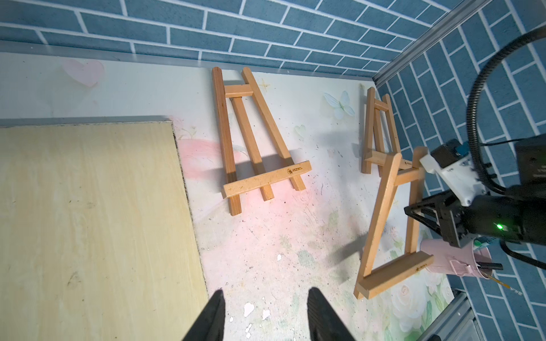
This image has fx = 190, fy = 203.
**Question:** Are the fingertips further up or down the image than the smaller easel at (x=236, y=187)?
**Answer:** In the image, the fingertips appear further down.

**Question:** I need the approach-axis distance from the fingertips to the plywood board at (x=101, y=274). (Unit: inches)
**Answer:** Something like 4.5 inches.

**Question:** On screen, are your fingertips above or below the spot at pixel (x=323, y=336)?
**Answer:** In the photo, the fingertips are above the spot at pixel (x=323, y=336).

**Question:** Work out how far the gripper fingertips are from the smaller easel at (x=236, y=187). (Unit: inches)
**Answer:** The fingertips are 9.7 inches from the smaller easel at (x=236, y=187).

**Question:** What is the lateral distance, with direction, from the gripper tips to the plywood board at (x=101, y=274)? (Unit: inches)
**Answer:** Close to 8.7 inches to the left.

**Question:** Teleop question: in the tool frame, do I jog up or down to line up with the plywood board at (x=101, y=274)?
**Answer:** For pointing at the plywood board at (x=101, y=274), the required vertical shift in the tool frame is down.

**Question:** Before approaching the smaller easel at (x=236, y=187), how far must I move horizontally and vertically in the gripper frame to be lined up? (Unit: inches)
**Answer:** The in-plane displacement from the gripper axis to the smaller easel at (x=236, y=187) amounts to 2.1 inches to the left and 2.7 inches down.

